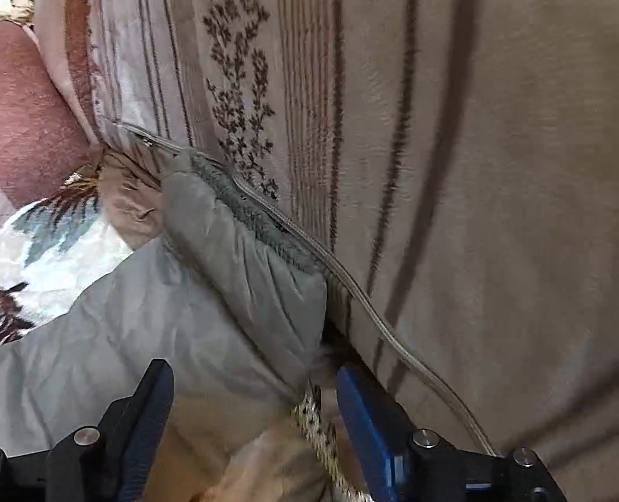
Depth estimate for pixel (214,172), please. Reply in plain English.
From the lens, pixel (214,172) is about 18.8 cm away.
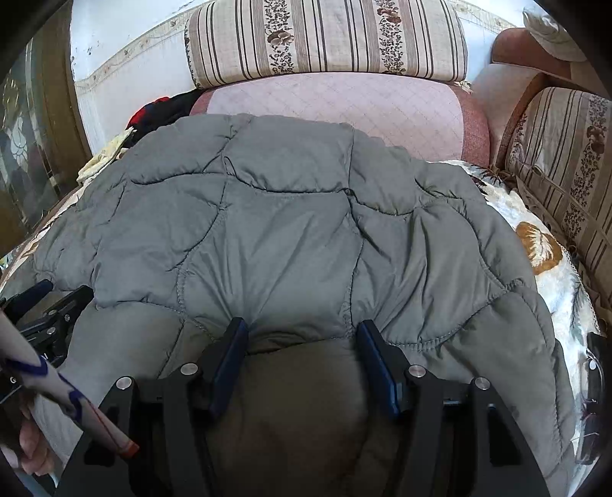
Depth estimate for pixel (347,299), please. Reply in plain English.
From the lens, pixel (347,299) is about 11.7 cm away.
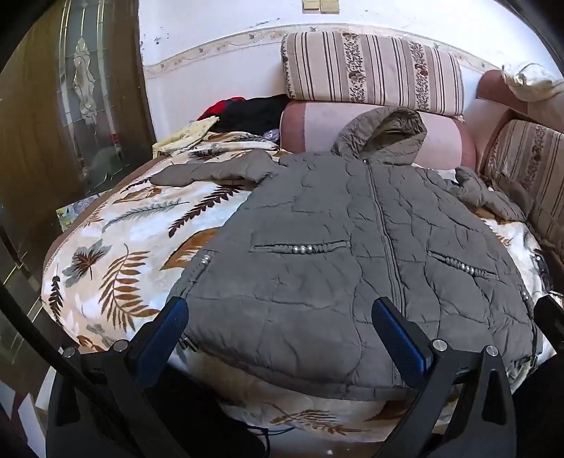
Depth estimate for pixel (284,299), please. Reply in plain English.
From the lens, pixel (284,299) is about 22.5 cm away.
